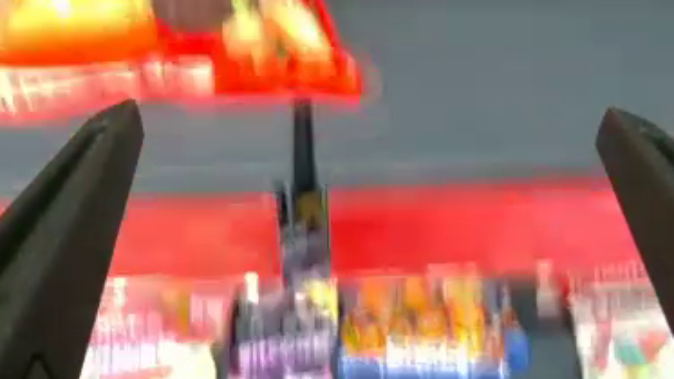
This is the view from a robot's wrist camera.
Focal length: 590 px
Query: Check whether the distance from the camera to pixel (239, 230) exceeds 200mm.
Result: Yep.
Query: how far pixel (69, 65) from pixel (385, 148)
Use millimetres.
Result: 184mm.
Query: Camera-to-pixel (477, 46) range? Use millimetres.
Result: 339mm.
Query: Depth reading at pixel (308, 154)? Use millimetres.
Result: 307mm.
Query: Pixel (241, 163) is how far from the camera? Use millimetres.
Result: 306mm.
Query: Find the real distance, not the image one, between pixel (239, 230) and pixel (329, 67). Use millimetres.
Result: 99mm.
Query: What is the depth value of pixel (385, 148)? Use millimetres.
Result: 300mm.
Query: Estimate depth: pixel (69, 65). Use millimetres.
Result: 325mm.
